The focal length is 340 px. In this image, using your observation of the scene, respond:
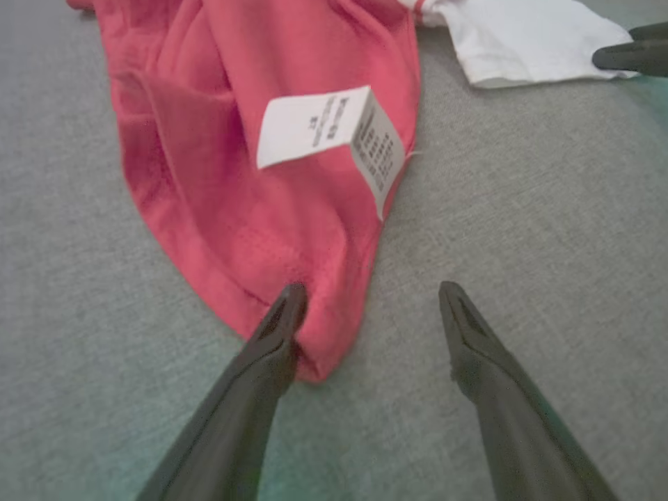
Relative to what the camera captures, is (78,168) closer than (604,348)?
No

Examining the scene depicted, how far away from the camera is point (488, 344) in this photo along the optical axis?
0.076 m

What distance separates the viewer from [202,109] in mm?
114

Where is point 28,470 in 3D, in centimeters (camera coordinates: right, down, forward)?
(-7.5, 5.4, 8.4)

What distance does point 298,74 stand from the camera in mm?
138

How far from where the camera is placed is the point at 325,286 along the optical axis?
0.325 feet

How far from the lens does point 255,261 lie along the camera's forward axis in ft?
0.350

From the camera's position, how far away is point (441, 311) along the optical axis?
0.315 ft

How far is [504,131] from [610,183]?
50 mm

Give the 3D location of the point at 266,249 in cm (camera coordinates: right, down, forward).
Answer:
(-2.1, 0.0, 10.9)

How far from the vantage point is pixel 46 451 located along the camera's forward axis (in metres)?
0.086

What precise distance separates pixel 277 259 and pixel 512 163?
102 millimetres

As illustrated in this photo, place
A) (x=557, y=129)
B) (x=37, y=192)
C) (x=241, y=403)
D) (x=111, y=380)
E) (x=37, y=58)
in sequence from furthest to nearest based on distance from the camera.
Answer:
(x=37, y=58)
(x=557, y=129)
(x=37, y=192)
(x=111, y=380)
(x=241, y=403)

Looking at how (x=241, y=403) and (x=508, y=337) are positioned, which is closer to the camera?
(x=241, y=403)

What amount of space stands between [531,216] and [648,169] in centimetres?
7.3

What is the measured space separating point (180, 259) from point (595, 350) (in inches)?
5.37

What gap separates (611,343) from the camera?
10.2 cm

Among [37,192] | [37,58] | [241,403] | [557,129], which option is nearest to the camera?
[241,403]

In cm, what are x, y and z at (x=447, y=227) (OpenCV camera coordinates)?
(4.0, -0.8, 11.9)

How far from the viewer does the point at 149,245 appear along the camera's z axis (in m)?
0.113

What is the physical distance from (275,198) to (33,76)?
0.140 metres

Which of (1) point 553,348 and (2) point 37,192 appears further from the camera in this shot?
(2) point 37,192

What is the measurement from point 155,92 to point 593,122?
7.10 inches
